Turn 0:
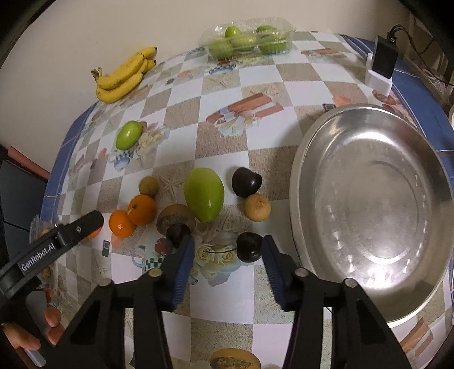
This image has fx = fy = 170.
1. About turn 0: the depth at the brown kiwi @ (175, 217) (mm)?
193 mm
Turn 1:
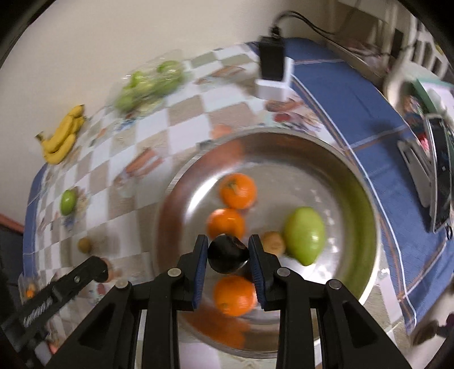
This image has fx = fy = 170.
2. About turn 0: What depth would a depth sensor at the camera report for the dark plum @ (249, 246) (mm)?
143 mm
